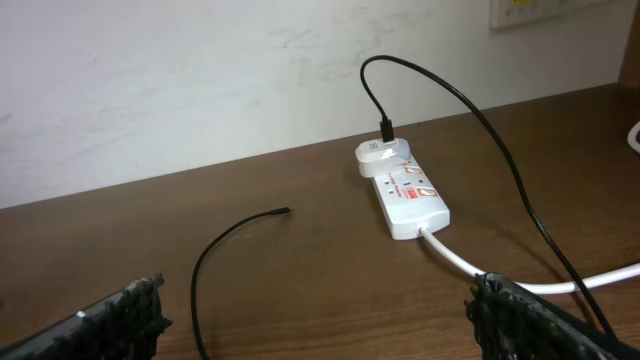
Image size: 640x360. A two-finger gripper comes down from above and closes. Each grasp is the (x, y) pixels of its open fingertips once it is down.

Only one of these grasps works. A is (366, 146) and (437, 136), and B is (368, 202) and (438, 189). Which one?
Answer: B

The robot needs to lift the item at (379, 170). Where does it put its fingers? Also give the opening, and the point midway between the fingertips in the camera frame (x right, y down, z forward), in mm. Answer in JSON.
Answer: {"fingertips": [[375, 220], [450, 206]], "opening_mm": 86, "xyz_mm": [109, 39, 370]}

